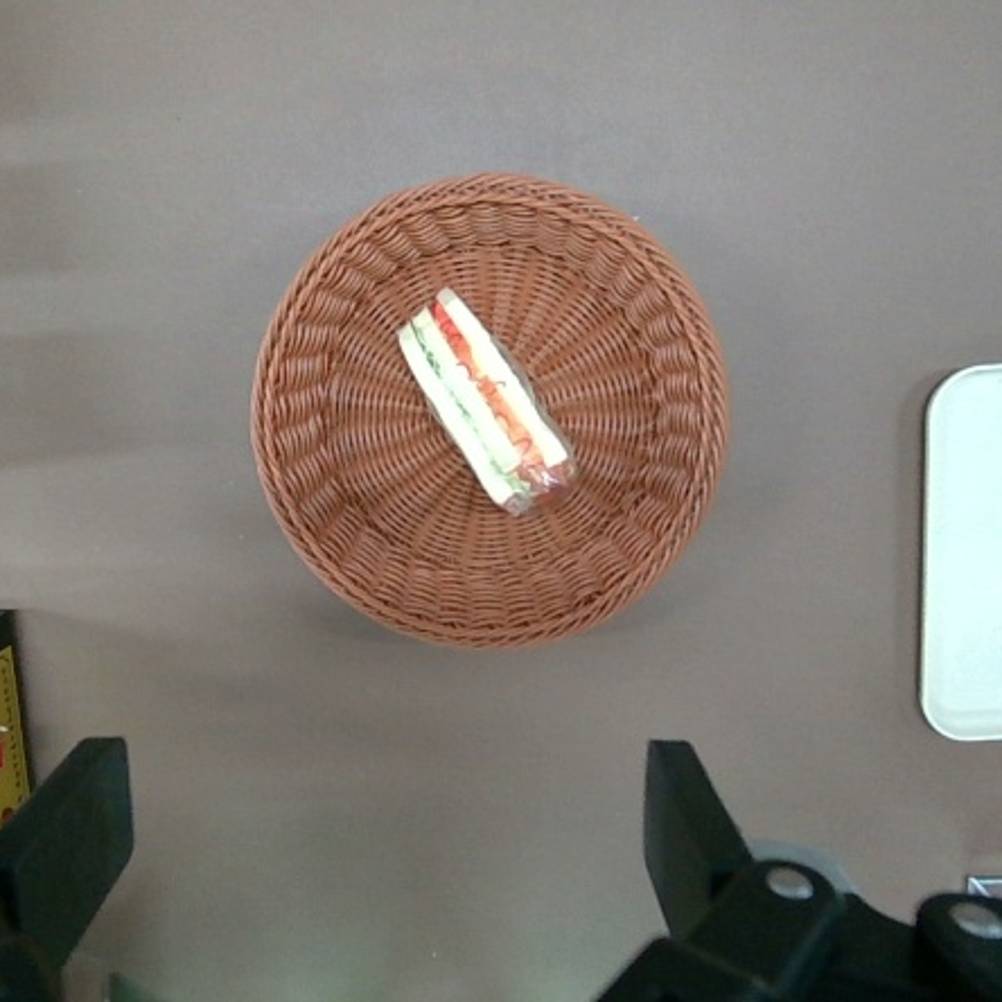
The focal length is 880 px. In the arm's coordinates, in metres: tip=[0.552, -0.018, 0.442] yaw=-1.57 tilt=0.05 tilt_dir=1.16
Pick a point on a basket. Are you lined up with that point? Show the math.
Basket: at (341, 506)
Going straight down, the gripper lands at: (464, 457)
Gap right in the picture ≈ -0.082 m
Gap up in the picture ≈ -0.032 m
Picture right, in the arm's axes = (cos(yaw), sin(yaw)) = (cos(-1.57), sin(-1.57)) = (0.001, -1.000)
Picture up, in the arm's axes = (-sin(yaw), cos(yaw)) = (1.000, 0.001)
Move = gap right × picture right + gap up × picture up = -0.082 × (0.001, -1.000) + (-0.032) × (1.000, 0.001) = (-0.032, 0.082) m
Target = tip + move = (0.552, -0.018) + (-0.032, 0.082) = (0.520, 0.064) m
Distance to move = √((-0.032)² + 0.082²) = 0.088 m
Lined up (within 0.02 m)? 0.088 ≥ 0.02, so no
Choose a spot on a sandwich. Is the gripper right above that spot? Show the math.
Sandwich: at (486, 400)
Going straight down, the gripper lands at: (464, 457)
Gap right in the picture ≈ 0.015 m
Gap up in the picture ≈ 0.042 m
Picture right, in the arm's axes = (cos(yaw), sin(yaw)) = (cos(-1.57), sin(-1.57)) = (0.001, -1.000)
Picture up, in the arm's axes = (-sin(yaw), cos(yaw)) = (1.000, 0.001)
Move = gap right × picture right + gap up × picture up = 0.015 × (0.001, -1.000) + 0.042 × (1.000, 0.001) = (0.042, -0.015) m
Target = tip + move = (0.552, -0.018) + (0.042, -0.015) = (0.594, -0.033) m
Distance to move = √(0.042² + (-0.015)²) = 0.045 m
Lined up (within 0.02 m)? 0.045 ≥ 0.02, so no
